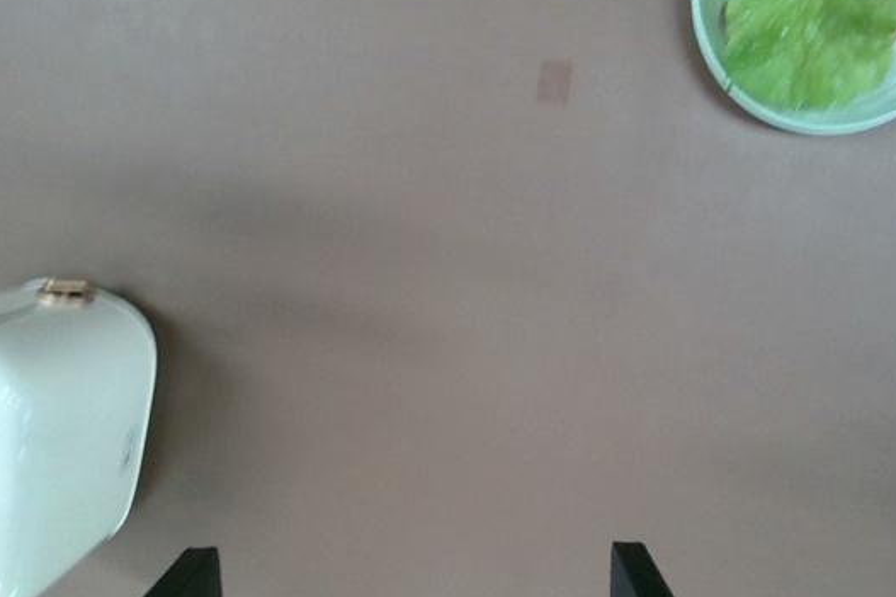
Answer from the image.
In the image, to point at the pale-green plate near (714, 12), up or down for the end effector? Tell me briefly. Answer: In the picture, up.
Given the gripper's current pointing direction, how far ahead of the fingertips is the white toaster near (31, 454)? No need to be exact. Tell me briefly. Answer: Estimated 251 mm.
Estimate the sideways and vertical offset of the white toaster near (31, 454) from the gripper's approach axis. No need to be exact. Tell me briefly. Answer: The gripper should go 266 mm left and 54 mm down.
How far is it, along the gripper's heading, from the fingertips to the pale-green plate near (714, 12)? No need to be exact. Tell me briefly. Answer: 309 mm in the pointing direction.
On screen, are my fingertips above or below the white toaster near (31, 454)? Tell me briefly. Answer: The fingertips appear below the white toaster near (31, 454) in the image.
